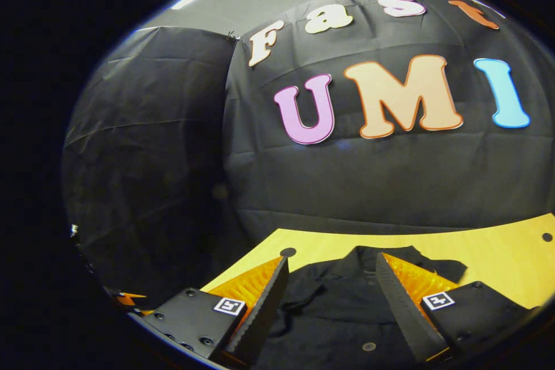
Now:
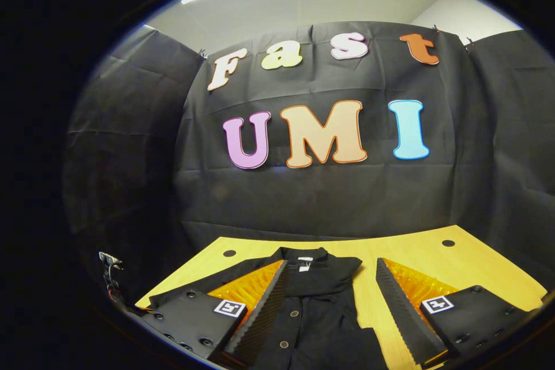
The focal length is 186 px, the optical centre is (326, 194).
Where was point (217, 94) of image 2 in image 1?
[261, 67]
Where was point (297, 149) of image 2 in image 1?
[372, 114]
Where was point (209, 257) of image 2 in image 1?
[262, 257]
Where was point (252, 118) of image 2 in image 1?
[308, 84]
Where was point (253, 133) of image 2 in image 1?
[312, 100]
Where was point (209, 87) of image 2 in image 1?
[250, 63]
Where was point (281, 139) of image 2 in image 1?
[349, 105]
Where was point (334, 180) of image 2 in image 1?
[423, 154]
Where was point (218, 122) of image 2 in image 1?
[268, 96]
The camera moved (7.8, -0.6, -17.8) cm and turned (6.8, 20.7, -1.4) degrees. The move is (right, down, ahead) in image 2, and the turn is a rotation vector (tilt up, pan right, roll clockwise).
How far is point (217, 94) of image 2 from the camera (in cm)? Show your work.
Same point in image 1: (261, 67)
Lens distortion: too large to triangulate
Estimated depth ≈ 79.6 cm
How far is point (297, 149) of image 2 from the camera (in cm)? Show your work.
Same point in image 1: (372, 114)
Lens distortion: too large to triangulate
Estimated depth ≈ 78.8 cm
